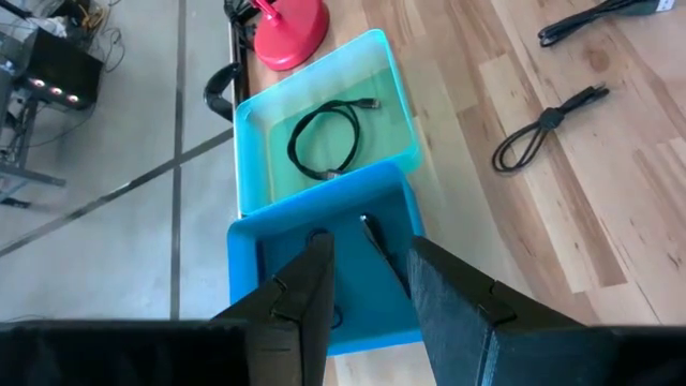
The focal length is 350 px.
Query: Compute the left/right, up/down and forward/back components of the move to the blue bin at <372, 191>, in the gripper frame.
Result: right 2.2 cm / down 8.7 cm / forward 31.3 cm
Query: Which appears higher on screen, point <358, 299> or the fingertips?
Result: the fingertips
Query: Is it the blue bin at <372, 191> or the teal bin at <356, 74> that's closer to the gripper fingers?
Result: the blue bin
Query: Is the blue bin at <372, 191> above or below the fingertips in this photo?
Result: above
